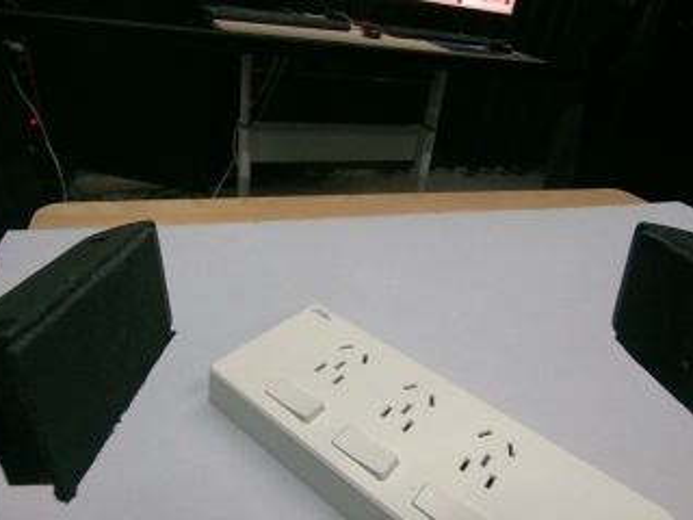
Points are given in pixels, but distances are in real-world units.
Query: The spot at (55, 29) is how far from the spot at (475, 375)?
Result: Around 45.7 inches
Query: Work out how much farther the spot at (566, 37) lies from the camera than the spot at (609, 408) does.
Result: Around 72.1 inches
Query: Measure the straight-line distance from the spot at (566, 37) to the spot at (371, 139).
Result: Around 41.8 inches
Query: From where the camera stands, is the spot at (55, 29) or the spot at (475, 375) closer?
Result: The spot at (475, 375)
